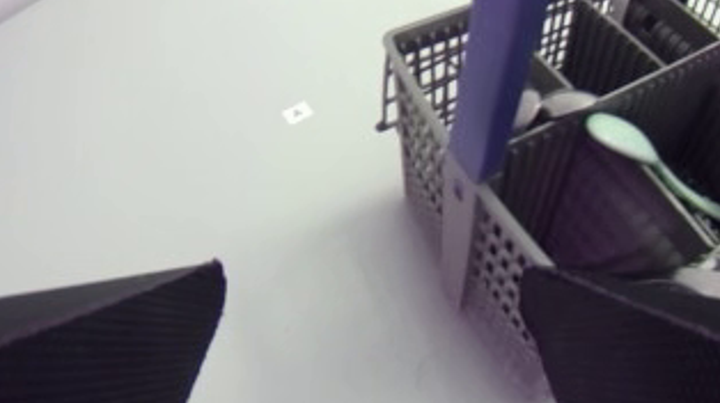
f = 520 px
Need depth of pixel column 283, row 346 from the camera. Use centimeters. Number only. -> 26.0
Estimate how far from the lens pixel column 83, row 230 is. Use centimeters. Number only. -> 31.3
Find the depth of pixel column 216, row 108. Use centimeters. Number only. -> 36.0
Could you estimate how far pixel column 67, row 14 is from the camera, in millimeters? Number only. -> 469
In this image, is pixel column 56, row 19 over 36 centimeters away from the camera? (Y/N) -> Y.
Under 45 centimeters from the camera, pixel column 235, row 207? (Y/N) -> Y.
